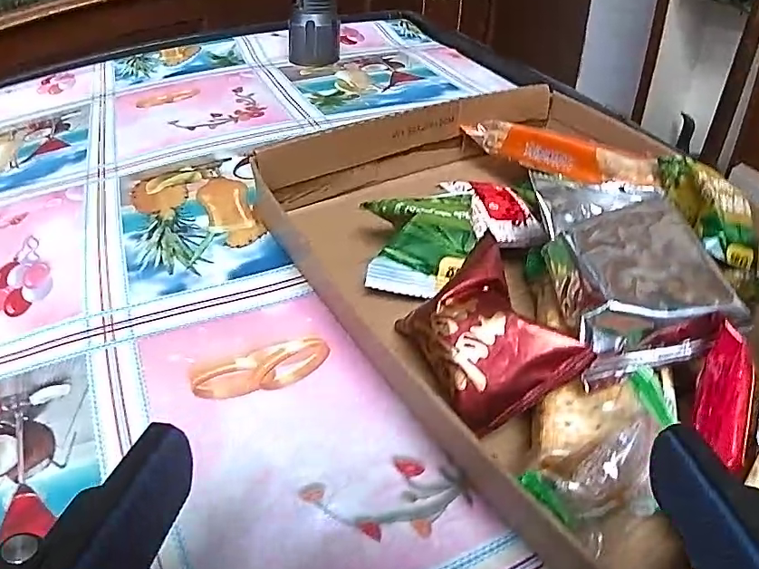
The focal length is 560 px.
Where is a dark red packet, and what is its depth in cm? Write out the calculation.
Position in the image: (488, 353)
Edge pixels: (441, 289), (540, 399)
Span in pixels = sqrt((540 - 441)**2 + (399 - 289)**2) = 148 px
Physical span ~ 4.8 cm
Depth = focal length * physical span / span in pixels = 560 * 4.8 / 148 = 18.2 cm
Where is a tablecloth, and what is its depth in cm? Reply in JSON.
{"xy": [17, 245], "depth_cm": 24.2}
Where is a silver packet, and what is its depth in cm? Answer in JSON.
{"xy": [651, 263], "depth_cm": 18.4}
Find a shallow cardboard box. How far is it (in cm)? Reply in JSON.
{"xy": [334, 172], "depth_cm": 28.3}
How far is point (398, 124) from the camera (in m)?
0.293
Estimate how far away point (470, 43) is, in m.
0.537
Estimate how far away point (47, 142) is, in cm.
34.1
